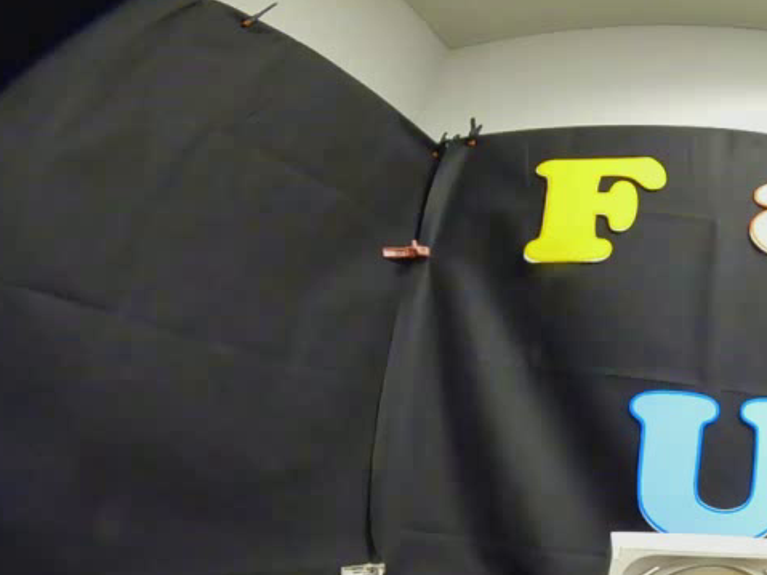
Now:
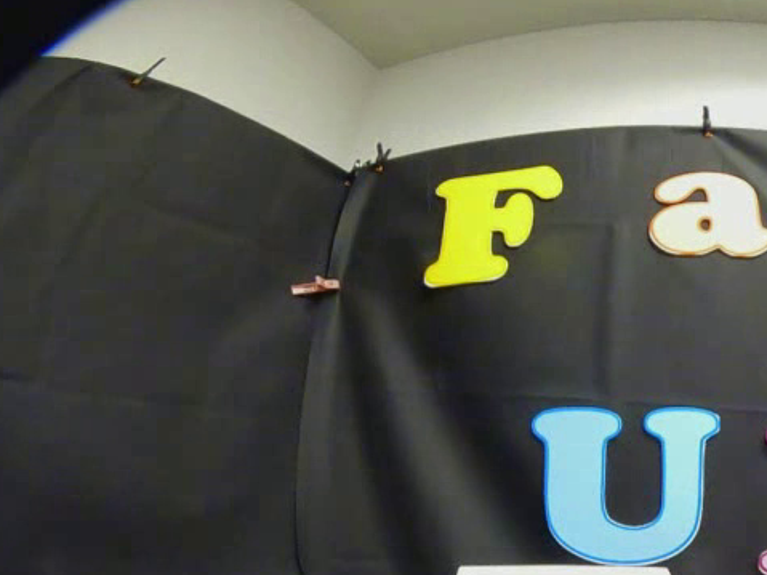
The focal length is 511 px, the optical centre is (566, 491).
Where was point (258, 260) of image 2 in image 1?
[355, 217]
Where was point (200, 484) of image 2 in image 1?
[280, 442]
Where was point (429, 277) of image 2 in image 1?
[530, 253]
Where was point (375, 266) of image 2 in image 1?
[467, 237]
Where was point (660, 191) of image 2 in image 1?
[760, 194]
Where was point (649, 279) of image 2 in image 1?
[747, 275]
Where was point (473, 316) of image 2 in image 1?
[572, 295]
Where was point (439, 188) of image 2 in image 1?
[539, 167]
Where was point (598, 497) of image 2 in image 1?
[691, 479]
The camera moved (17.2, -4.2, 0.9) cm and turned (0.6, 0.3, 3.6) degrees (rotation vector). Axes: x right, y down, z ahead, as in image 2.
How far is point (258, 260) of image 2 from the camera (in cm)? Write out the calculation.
Match in image 1: (355, 217)
Lens distortion: too large to triangulate
Estimated depth ≈ 84.1 cm
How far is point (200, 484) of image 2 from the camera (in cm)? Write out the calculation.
Match in image 1: (280, 442)
Lens distortion: too large to triangulate
Estimated depth ≈ 77.8 cm
